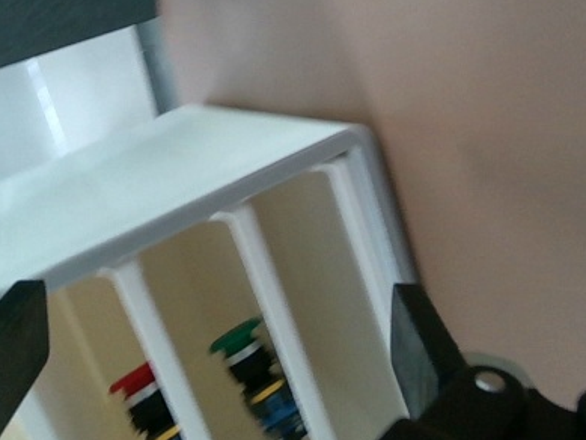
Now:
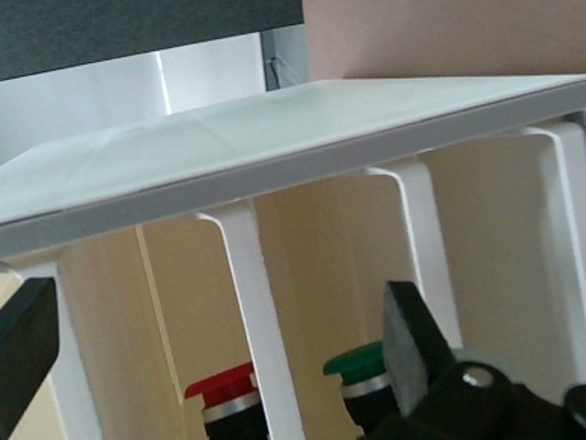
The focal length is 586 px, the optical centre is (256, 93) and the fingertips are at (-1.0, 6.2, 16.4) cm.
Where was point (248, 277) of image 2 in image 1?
[141, 305]
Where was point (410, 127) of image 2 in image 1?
[233, 185]
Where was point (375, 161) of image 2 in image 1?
[215, 211]
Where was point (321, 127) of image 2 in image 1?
[176, 187]
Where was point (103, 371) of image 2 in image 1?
[45, 389]
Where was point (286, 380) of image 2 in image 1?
[177, 367]
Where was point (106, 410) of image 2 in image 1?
[53, 416]
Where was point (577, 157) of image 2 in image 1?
[350, 181]
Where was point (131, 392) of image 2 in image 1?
[68, 399]
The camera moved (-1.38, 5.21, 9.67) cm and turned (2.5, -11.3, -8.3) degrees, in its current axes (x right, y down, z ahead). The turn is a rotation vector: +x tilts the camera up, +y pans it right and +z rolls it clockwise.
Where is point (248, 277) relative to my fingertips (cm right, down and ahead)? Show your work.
Same point in image 1: (141, 305)
Lens distortion: small
With the camera's turn undone = (141, 305) rotated by (-2.5, 11.3, 8.3) degrees = (226, 318)
Parallax in y = 318 - 277 = 41 px
Pixels from centre = 318 - 93 = 225 px
Depth = (focal length * move down - pixels from centre * move ahead) / parallax = (586 * 5.21 - 225 * 9.67) / 41 = (3053.06 - 2175.75) / 41 = 877.31 / 41 = 21.4 cm
Right of the camera = (x - centre x) * depth / focal length = (248 - 256) * 21.4 / 586 = -0.3 cm
Down from the camera = (y - centre y) * depth / focal length = (277 - 93) * 21.4 / 586 = 6.7 cm
Offset = (right, down, depth) - fingertips = (-0.3, 6.7, 21.4) - (-1.0, 6.2, 16.4) = (0.7, 0.5, 5.0) cm
Between the fingers? no
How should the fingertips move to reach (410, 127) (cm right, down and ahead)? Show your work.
Same point in image 1: (233, 185)
Lens distortion: small
With the camera's turn undone = (233, 185) rotated by (-2.5, 11.3, 8.3) degrees = (334, 216)
Parallax in y = 216 - 127 = 89 px
Pixels from centre = 216 - 93 = 123 px
Depth = (focal length * move down - pixels from centre * move ahead) / parallax = (586 * 5.21 - 123 * 9.67) / 89 = (3053.06 - 1189.41) / 89 = 1863.65 / 89 = 20.9 cm
Right of the camera = (x - centre x) * depth / focal length = (410 - 256) * 20.9 / 586 = 5.5 cm
Down from the camera = (y - centre y) * depth / focal length = (127 - 93) * 20.9 / 586 = 1.2 cm
Offset = (right, down, depth) - fingertips = (5.5, 1.2, 20.9) - (-1.0, 6.2, 16.4) = (6.5, -5.0, 4.5) cm
Between the fingers? no
